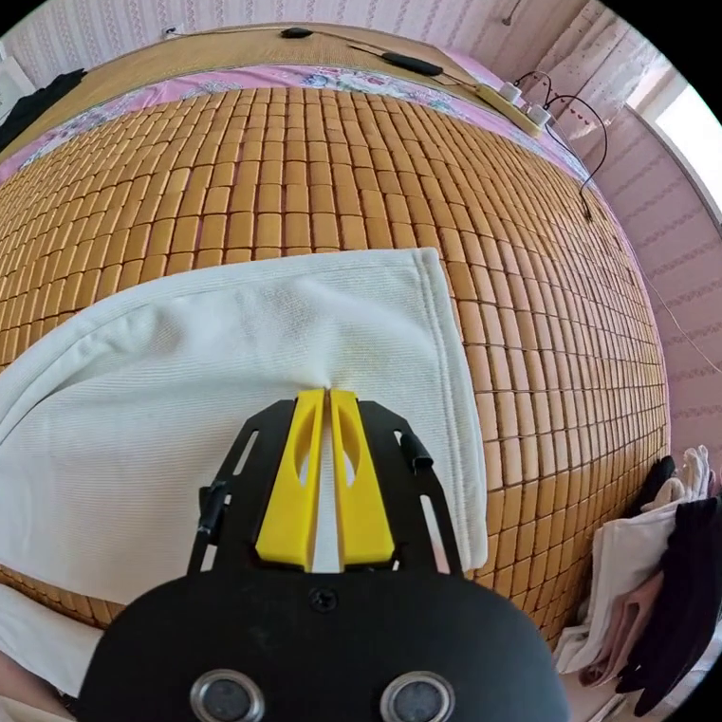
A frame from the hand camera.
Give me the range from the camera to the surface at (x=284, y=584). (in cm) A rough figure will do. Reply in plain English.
Measured from the camera, the surface at (x=284, y=584) is 4 cm away.
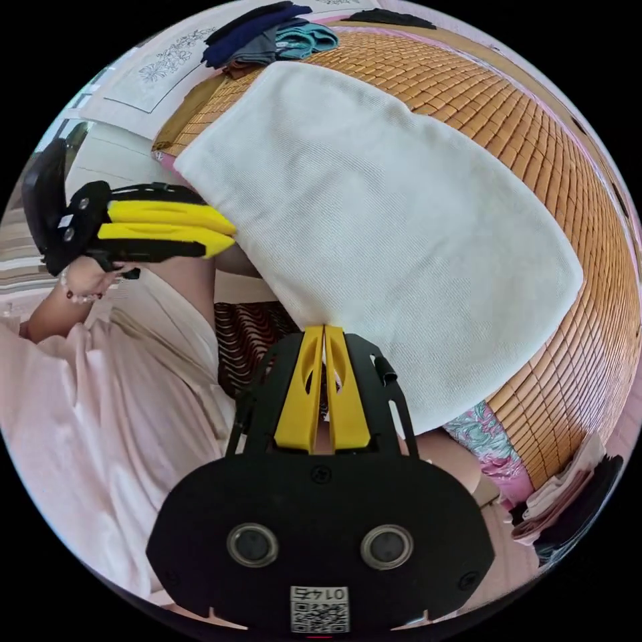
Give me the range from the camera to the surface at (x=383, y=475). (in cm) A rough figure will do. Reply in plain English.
Measured from the camera, the surface at (x=383, y=475) is 4 cm away.
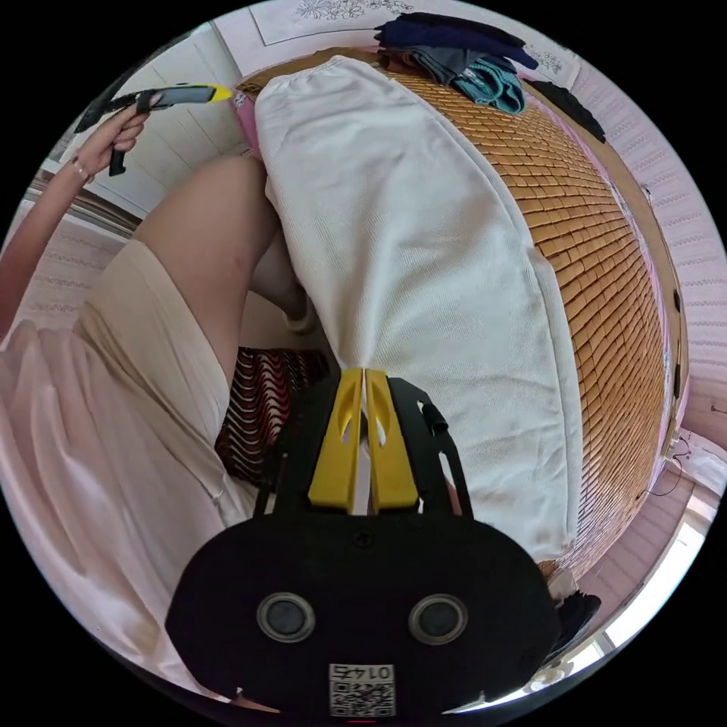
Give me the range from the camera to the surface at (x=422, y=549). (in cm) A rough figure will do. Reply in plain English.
Measured from the camera, the surface at (x=422, y=549) is 4 cm away.
